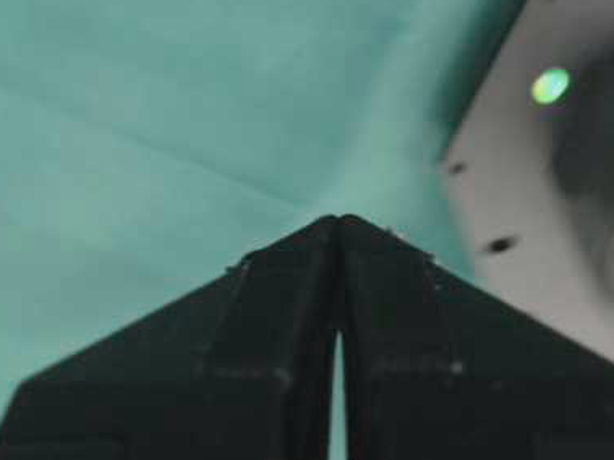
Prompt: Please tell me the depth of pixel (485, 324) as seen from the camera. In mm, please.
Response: 102 mm

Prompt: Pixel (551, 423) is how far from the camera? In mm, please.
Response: 82 mm

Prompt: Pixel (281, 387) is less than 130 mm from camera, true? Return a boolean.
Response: True

